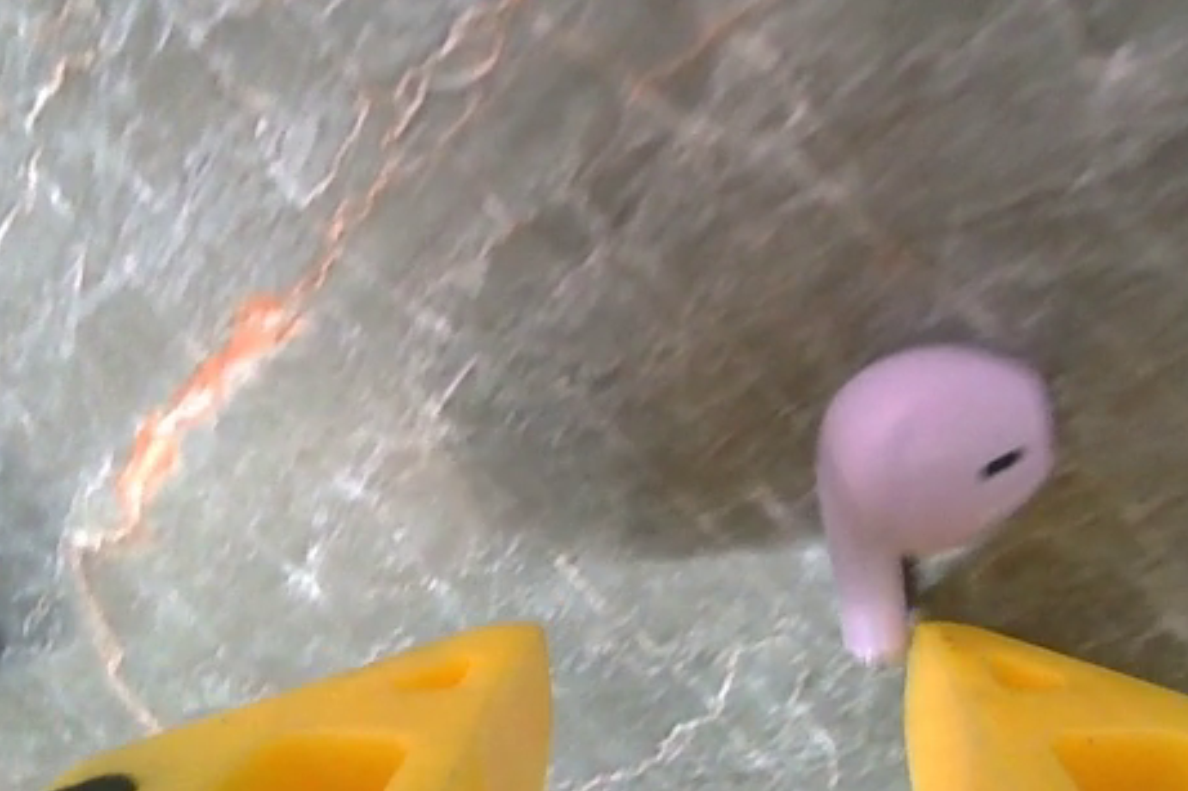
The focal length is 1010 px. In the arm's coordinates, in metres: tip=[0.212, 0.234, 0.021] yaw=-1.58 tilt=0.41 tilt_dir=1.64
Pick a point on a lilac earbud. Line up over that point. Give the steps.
Lilac earbud: at (934, 444)
Going straight down, the gripper lands at: (754, 618)
Offset right in the image: about 0.016 m
Offset up in the image: about 0.026 m
Image right, in the arm's axes = (cos(yaw), sin(yaw)) = (cos(-1.58), sin(-1.58)) = (-0.009, -1.000)
Image up, in the arm's axes = (-sin(yaw), cos(yaw)) = (1.000, -0.009)
Move = offset right * image right + offset up * image up = 0.016 * (-0.009, -1.000) + 0.026 * (1.000, -0.009) = (0.026, -0.016) m
New position = tip + move = (0.212, 0.234) + (0.026, -0.016) = (0.238, 0.218) m
Length of the move = sqrt(0.026^2 + (-0.016)^2) = 0.031 m
Lined up before the move (within 0.02 m)? 0.031 >= 0.02, so no
